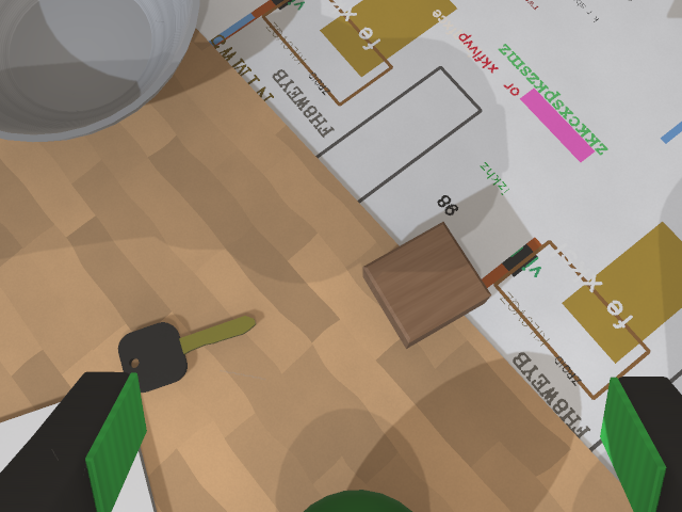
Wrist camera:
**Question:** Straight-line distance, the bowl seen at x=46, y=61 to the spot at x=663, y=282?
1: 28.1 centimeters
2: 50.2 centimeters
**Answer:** 1

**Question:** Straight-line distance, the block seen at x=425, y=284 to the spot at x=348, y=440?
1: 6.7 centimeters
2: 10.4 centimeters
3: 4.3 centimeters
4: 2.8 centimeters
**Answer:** 1

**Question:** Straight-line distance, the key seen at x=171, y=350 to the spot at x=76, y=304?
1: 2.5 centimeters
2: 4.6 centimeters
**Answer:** 2

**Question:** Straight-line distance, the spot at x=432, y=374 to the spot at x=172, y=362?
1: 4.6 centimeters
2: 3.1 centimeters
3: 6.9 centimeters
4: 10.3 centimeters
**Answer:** 4

